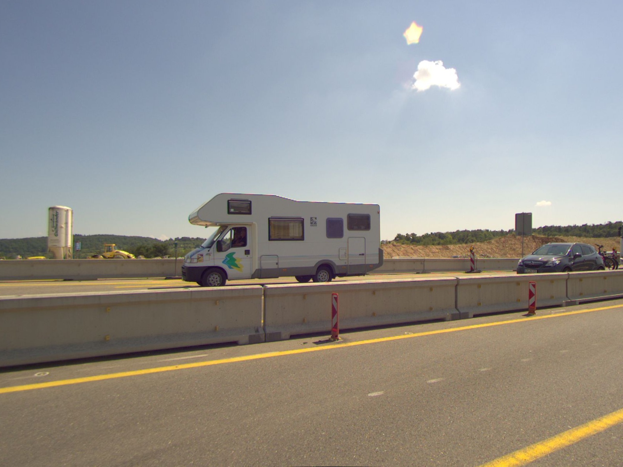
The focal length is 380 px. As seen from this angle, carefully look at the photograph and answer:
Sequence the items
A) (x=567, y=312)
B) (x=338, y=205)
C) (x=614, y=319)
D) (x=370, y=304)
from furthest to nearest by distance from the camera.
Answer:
(x=338, y=205) > (x=567, y=312) > (x=614, y=319) > (x=370, y=304)

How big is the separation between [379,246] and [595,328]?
8281 millimetres

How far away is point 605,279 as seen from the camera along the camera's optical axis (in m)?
10.6

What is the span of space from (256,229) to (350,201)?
3.60 meters

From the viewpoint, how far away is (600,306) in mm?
8616

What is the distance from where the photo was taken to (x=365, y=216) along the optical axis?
14014mm

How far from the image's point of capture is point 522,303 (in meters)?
8.43

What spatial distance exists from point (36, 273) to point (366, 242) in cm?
1250

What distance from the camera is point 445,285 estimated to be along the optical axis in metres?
7.49

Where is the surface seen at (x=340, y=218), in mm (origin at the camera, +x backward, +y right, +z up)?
(-13636, 1049, 518)

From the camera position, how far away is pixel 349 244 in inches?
540

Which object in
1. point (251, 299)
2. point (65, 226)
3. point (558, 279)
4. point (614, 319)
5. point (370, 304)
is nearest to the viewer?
point (251, 299)

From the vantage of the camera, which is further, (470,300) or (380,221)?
(380,221)

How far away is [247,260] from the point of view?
40.5 ft

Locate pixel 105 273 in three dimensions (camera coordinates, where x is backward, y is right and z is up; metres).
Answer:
(-15.76, -8.17, -1.53)

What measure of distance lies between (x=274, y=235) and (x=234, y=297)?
6983 mm

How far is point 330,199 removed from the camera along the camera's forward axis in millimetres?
13726

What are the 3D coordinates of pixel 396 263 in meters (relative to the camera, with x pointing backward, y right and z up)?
(-20.39, 4.61, -1.53)

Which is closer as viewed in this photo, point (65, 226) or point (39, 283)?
point (39, 283)

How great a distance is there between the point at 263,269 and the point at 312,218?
2396 millimetres

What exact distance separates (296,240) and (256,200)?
1.83 meters

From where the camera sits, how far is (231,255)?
12173mm

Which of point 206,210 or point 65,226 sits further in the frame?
point 65,226
